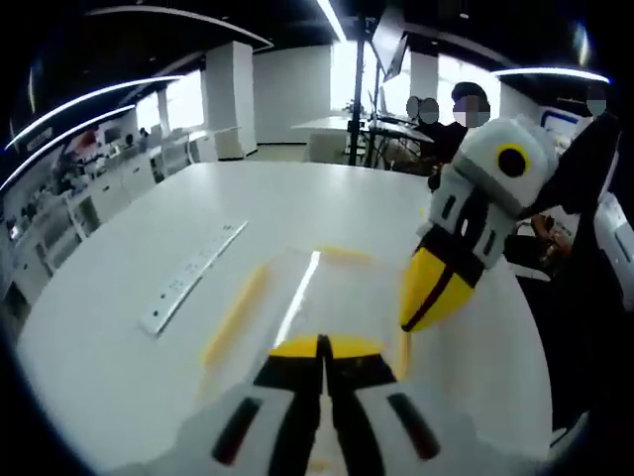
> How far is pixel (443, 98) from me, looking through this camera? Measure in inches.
approx. 134 in
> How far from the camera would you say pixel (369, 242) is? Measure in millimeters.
approx. 370 mm
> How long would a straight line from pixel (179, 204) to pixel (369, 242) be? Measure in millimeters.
approx. 531 mm
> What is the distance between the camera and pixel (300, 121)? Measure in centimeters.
approx. 433 cm
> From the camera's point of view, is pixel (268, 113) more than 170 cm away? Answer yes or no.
yes
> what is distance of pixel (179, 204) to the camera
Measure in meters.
approx. 0.51 m
